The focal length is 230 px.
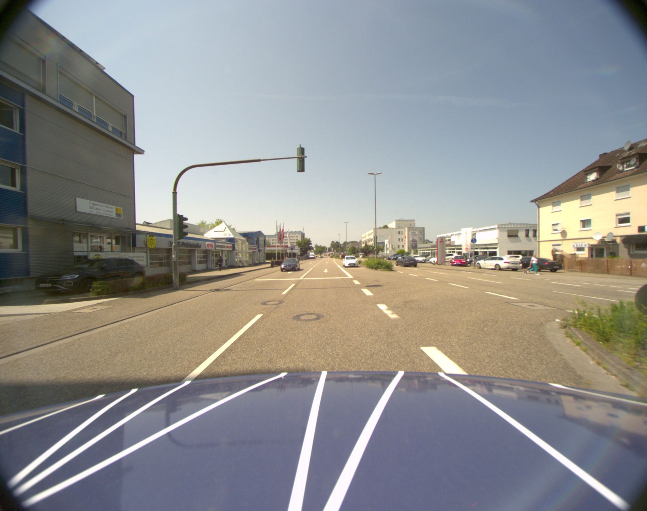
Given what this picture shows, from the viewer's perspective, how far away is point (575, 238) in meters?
27.7

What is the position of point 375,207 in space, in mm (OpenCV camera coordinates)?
(5443, -5402, 24344)

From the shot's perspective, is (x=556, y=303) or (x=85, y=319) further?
(x=556, y=303)

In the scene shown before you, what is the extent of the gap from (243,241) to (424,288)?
34.1 m

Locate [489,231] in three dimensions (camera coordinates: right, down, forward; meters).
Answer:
(31.04, -5.05, 42.82)

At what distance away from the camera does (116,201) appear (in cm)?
1603

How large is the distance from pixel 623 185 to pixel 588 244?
6.55m

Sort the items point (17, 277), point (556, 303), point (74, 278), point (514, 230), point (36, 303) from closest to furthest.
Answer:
point (556, 303) < point (36, 303) < point (74, 278) < point (17, 277) < point (514, 230)

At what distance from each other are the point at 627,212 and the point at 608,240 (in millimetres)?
3157

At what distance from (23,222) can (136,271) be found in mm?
5138

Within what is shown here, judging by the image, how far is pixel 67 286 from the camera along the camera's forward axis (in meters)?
9.53

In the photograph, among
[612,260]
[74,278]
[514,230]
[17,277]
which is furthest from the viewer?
[514,230]

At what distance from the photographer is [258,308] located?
294 inches

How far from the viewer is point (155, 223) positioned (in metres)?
29.2

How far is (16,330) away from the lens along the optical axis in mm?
5159

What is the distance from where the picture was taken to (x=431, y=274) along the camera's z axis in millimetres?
18760

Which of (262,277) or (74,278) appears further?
(262,277)

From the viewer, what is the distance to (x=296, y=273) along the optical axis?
20853 millimetres

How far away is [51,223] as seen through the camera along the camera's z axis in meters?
11.3

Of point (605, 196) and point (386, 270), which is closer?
point (386, 270)

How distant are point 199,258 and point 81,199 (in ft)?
52.5

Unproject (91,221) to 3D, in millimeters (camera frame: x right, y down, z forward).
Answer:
(-14643, -2300, 14277)

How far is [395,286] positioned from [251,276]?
452 inches
